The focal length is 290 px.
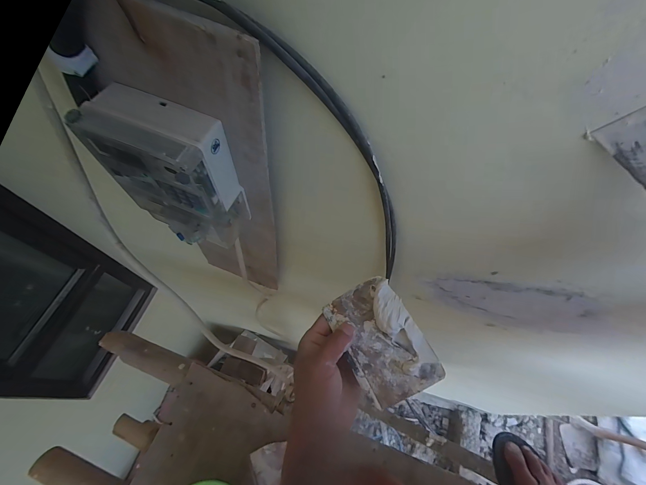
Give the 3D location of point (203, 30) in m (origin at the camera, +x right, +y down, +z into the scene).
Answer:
(-0.086, -0.152, 0.209)

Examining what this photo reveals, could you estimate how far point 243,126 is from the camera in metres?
0.279

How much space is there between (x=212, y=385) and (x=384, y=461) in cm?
35.2

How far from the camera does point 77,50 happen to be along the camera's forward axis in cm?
26.0

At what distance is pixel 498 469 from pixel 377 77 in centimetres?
65.7

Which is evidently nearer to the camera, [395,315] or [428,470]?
[395,315]

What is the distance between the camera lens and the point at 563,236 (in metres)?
0.332

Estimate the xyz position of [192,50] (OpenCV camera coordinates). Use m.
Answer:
(-0.101, -0.149, 0.225)

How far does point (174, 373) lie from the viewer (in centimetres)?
63.2

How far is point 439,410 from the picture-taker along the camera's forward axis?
5.945ft

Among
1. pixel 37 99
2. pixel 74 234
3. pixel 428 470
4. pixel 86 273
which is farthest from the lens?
pixel 86 273

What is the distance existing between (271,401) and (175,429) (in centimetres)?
19.4

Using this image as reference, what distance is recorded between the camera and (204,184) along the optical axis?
0.295m

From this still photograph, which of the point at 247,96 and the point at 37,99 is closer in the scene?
the point at 247,96

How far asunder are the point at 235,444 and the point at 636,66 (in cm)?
70.8

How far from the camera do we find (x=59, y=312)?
97.0 centimetres

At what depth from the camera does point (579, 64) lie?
181 mm

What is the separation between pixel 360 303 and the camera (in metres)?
0.318

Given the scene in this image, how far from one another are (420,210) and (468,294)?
21.4cm

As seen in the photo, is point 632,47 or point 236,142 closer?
point 632,47

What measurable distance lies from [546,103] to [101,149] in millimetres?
390

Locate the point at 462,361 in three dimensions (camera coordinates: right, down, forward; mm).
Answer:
(575, 487, 1192)

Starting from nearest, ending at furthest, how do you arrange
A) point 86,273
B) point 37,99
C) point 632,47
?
point 632,47 → point 37,99 → point 86,273
